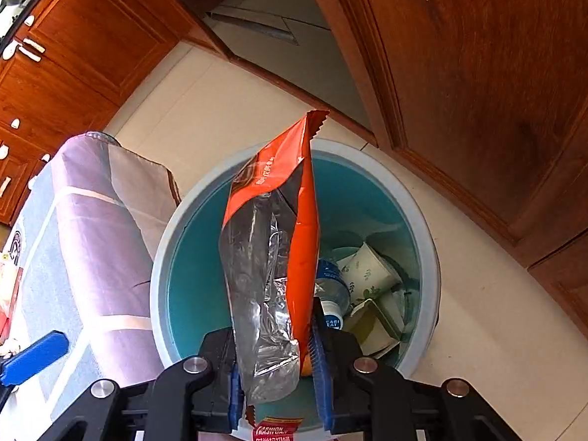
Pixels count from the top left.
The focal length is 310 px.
**teleop here, will the red snack bag seen at x=270, y=224 fit between the pads at 4.6 cm open? True or false?**
true

**What is the depth value of the red snack bag seen at x=270, y=224, in cm?**
8.6 cm

